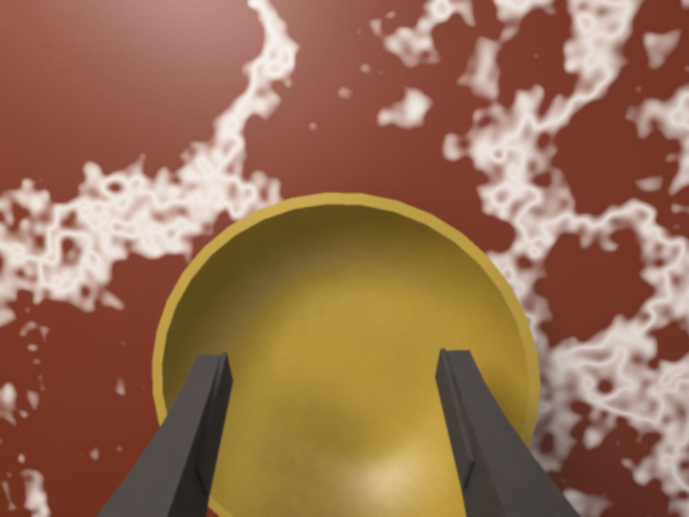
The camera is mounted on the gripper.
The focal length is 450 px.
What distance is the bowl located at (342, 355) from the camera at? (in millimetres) 149 mm
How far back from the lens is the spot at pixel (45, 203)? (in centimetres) 15.6 cm
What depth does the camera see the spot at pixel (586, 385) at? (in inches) 5.8 in
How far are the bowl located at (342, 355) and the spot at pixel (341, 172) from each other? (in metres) 0.060 m
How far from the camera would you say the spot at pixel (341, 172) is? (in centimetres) 14.6 cm
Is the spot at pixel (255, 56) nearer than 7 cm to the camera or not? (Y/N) N
